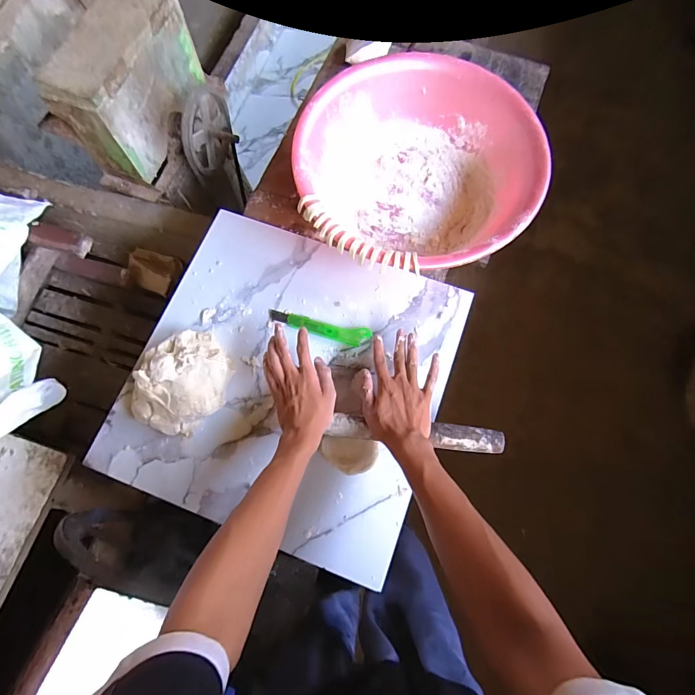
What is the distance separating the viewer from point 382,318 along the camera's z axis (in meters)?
0.65

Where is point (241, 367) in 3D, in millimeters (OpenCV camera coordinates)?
(-174, 33, 627)

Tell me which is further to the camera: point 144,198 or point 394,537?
point 144,198

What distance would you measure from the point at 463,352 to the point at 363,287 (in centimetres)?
99.9

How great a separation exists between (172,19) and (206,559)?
107.5 cm

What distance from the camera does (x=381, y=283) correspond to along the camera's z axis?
665mm

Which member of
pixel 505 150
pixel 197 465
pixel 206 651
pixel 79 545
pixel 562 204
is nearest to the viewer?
pixel 206 651

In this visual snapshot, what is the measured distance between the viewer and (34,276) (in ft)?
3.09

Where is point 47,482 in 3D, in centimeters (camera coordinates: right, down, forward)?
(-60.8, 27.4, 77.0)

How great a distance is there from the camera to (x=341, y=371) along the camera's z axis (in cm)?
62.9

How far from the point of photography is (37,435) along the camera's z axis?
85.0 centimetres

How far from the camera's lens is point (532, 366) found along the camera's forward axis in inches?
58.94

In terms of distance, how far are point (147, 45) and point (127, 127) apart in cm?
17.2

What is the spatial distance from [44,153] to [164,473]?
1.44 metres

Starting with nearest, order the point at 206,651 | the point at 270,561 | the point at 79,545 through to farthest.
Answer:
the point at 206,651 < the point at 270,561 < the point at 79,545

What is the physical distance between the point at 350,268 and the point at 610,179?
5.467 feet

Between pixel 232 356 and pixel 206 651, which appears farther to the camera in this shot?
pixel 232 356

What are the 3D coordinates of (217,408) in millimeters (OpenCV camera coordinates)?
(-202, 95, 591)

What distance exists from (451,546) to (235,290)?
1.677ft

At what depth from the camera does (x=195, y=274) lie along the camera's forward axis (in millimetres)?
670

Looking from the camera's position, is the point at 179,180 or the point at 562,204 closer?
the point at 179,180

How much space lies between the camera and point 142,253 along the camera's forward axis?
106.3cm

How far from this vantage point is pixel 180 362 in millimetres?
562
